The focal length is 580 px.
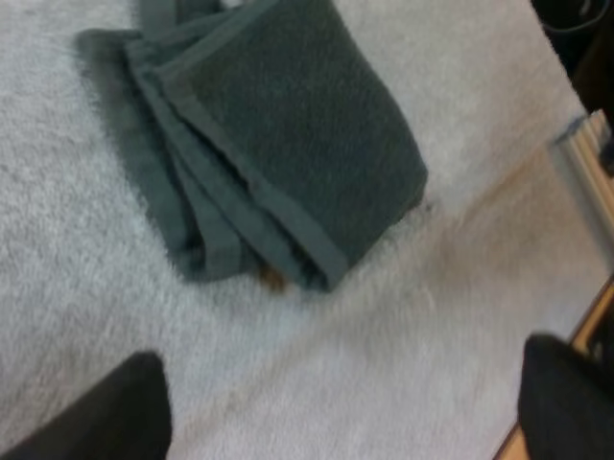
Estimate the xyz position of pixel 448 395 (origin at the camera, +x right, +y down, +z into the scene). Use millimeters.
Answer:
(74, 92, 346)

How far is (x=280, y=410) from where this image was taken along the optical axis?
0.278 m

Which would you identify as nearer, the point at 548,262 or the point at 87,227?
the point at 87,227

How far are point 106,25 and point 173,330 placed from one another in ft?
0.483

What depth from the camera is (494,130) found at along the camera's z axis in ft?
1.494

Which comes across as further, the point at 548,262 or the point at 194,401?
the point at 548,262

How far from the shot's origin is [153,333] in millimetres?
251

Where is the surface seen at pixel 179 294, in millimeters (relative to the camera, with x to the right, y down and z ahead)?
(-64, 25, 263)

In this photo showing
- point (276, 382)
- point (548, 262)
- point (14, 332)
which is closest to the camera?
point (14, 332)

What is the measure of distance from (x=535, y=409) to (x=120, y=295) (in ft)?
0.638

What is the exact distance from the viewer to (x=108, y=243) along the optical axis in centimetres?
24.9

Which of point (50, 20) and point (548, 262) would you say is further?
point (548, 262)

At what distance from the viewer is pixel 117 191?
25.8 centimetres

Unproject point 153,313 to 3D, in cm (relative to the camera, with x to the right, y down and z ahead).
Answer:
(-7.3, 3.2, 25.3)

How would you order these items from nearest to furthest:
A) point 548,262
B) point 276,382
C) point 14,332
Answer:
1. point 14,332
2. point 276,382
3. point 548,262

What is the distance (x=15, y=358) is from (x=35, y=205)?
6.1cm

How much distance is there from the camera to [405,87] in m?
0.405

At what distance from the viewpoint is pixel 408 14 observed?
0.431m

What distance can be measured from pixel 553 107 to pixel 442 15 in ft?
0.455

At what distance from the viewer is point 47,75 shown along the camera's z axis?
25.6 centimetres

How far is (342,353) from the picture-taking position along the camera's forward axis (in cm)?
30.9

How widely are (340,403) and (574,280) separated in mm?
255

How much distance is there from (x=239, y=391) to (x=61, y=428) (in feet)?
0.579
